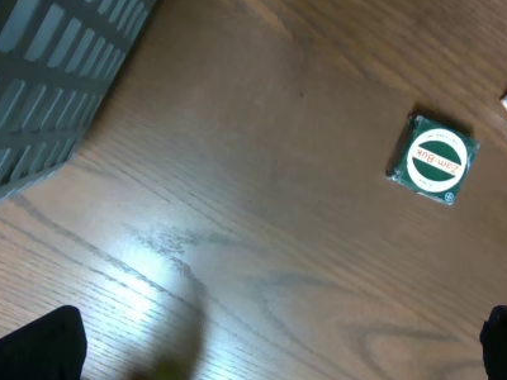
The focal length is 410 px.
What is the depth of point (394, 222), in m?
0.394
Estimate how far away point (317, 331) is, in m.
0.401
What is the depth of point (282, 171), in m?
0.379
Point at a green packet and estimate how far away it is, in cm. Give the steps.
Position in the image: (431, 164)
Edge pixels: (418, 193), (446, 128)
Size in the image = sqrt((446 - 418)^2 + (193 - 128)^2) = 71 px
Real size ≈ 6.2 cm
Depth = focal length * real size / size in the image = 410 * 6.2 / 71 = 35.8 cm
